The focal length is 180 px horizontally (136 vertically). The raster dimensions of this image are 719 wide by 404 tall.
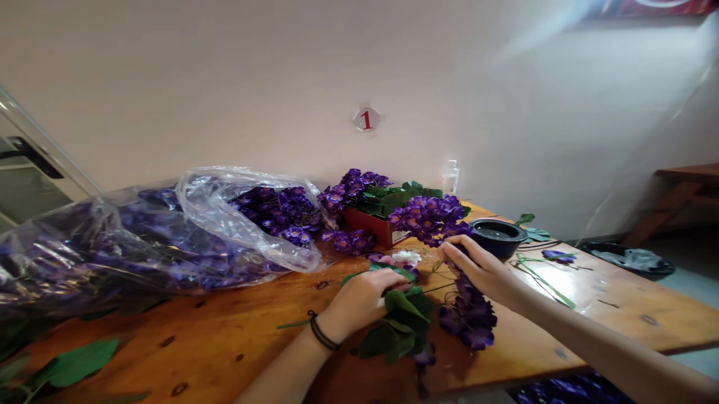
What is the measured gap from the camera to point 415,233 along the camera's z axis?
1.267ft

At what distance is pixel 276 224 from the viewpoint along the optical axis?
0.584 meters

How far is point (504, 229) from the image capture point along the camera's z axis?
44.7cm

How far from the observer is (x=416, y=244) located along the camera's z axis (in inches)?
19.36

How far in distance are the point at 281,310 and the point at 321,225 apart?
0.302m

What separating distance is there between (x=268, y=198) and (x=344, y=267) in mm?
411

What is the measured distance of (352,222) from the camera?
1.917ft

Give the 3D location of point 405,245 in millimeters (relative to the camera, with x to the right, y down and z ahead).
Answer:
(132, 159, 495)

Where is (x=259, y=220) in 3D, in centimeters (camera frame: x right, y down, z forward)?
(-33.7, 7.9, 59.9)

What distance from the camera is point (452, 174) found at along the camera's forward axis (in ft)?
2.486

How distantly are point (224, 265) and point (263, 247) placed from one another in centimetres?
14.0

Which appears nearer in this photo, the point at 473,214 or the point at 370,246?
the point at 370,246

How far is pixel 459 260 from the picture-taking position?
225 millimetres

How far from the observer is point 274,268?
0.417 metres

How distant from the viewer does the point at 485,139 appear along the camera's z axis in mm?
744

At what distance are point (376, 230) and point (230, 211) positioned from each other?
15.26 inches

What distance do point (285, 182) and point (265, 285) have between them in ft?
1.400

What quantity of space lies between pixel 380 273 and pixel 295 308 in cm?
21.7

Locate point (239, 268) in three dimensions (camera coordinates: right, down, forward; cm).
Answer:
(-27.7, 20.4, 40.9)
